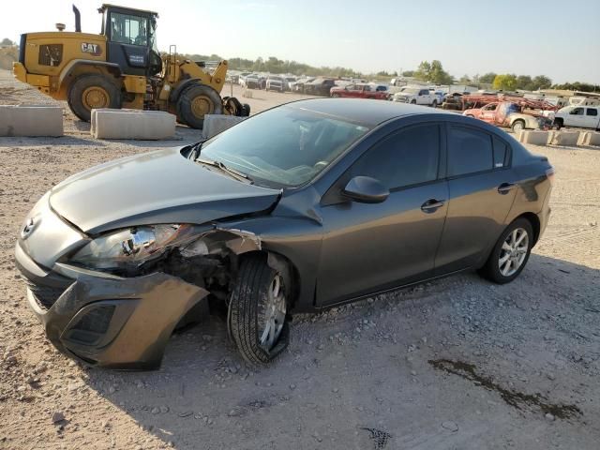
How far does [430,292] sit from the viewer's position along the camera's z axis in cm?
454

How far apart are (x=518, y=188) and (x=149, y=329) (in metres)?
3.55

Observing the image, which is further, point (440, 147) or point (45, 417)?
point (440, 147)

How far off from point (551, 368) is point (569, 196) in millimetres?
7146

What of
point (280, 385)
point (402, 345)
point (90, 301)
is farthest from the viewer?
point (402, 345)

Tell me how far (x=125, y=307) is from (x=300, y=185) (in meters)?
1.35

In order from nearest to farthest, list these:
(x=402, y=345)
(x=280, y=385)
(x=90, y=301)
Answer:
(x=90, y=301) → (x=280, y=385) → (x=402, y=345)

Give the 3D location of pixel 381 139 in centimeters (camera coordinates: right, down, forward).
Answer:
(59, -63, 364)

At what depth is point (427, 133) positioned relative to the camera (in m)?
3.99

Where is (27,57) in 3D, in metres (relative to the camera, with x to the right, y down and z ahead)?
(-7.33, -4.50, 13.40)

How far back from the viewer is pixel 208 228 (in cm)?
285

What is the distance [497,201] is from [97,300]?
340 centimetres

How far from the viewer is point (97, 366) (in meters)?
2.71

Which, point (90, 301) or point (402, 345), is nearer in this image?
point (90, 301)

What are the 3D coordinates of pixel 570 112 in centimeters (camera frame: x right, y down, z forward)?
(1552, -643, 2858)

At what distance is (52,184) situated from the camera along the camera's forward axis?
6957 mm

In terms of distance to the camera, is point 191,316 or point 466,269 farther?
point 466,269

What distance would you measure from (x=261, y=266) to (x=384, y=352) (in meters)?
1.17

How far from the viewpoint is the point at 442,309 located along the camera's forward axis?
4.24m

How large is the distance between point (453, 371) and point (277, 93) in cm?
4841

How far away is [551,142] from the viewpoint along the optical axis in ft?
65.4

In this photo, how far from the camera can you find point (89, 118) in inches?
543

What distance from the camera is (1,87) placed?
26859 millimetres
